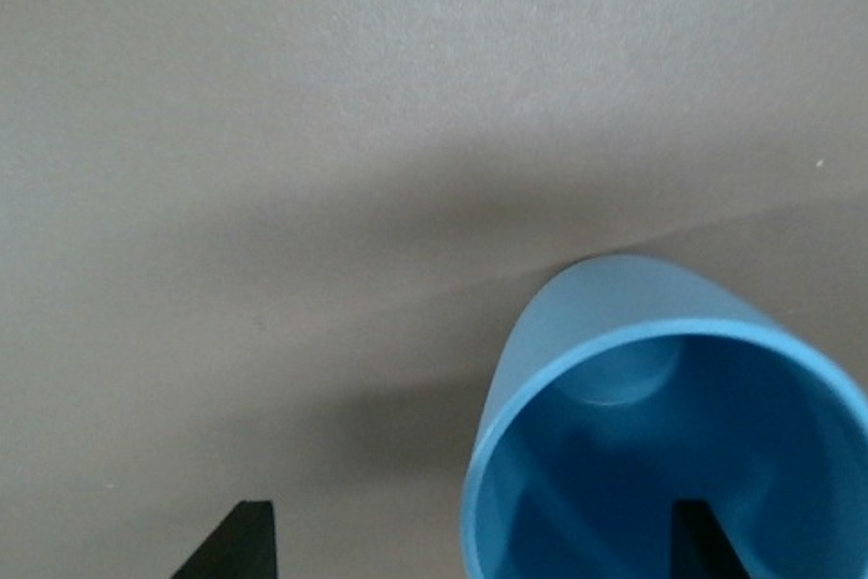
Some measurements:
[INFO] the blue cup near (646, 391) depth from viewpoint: 22.6 cm
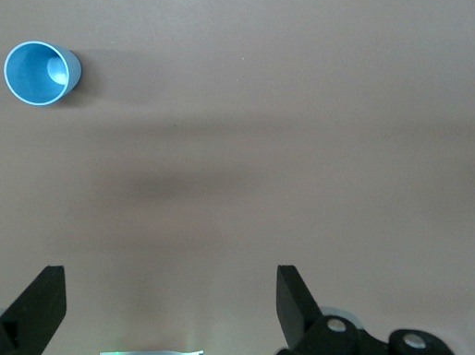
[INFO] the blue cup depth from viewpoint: 51.6 cm
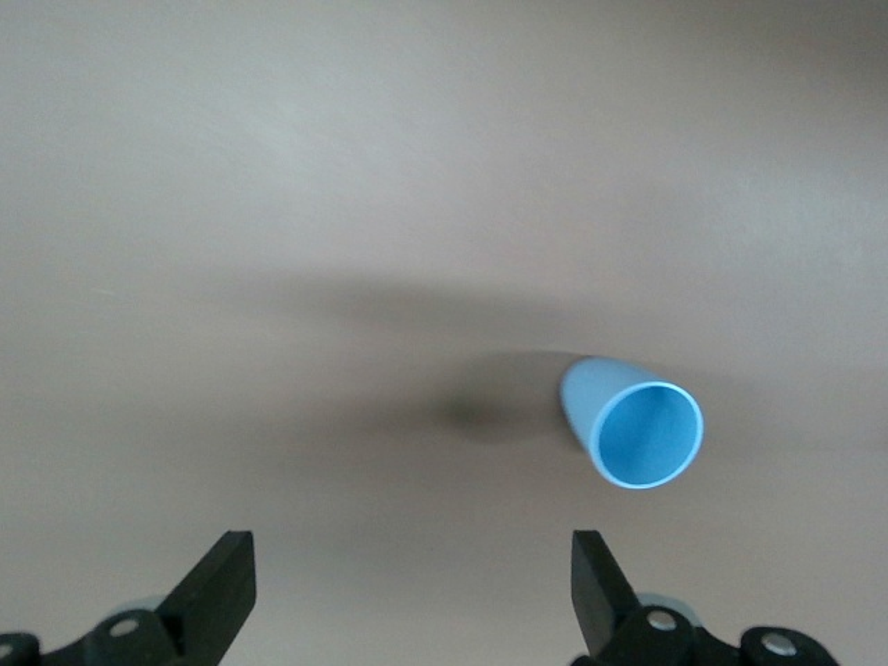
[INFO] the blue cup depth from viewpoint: 43.0 cm
